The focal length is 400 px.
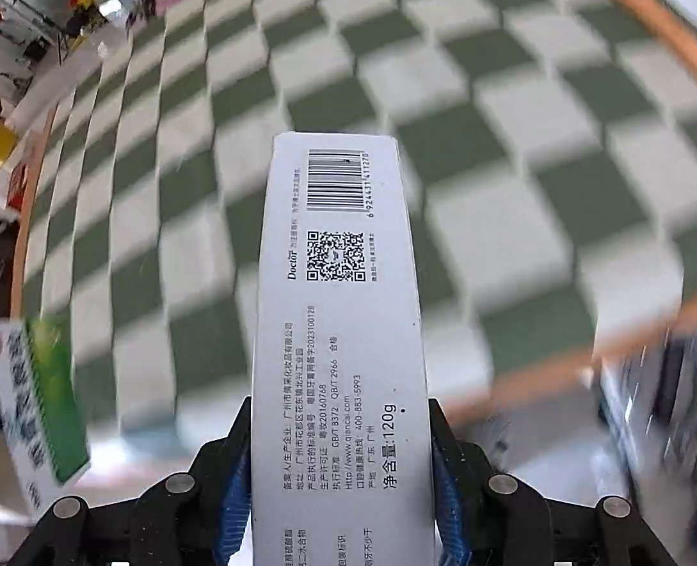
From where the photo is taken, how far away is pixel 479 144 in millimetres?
262

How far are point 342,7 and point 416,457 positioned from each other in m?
0.444

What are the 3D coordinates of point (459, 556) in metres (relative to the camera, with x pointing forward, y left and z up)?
(0.063, -0.023, -0.055)

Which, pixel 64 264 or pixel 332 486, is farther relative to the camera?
pixel 64 264

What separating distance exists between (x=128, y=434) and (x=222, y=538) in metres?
0.286

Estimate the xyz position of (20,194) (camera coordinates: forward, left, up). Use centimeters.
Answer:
(158.1, 180.6, 52.8)

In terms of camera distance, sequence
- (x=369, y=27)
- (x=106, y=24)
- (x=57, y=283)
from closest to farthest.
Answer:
1. (x=369, y=27)
2. (x=57, y=283)
3. (x=106, y=24)

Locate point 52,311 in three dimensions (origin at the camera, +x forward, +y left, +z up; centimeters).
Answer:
(37.0, 35.0, -2.7)

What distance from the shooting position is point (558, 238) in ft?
0.738

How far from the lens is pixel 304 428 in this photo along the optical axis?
0.093m

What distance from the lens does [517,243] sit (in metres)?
0.233

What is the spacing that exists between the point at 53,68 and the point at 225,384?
174.26 inches

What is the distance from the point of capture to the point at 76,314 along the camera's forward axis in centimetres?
35.0

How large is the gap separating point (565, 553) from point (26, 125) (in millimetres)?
4105

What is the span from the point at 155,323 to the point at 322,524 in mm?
275

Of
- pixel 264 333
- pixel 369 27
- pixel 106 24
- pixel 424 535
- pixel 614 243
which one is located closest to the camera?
pixel 424 535

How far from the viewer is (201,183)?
1.104ft

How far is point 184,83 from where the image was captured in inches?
15.99

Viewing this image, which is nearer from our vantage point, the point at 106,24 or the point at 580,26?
the point at 580,26

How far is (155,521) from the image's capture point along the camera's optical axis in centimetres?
6.0

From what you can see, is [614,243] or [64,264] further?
[64,264]

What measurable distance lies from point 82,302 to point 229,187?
0.687ft

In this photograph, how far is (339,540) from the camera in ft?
0.262
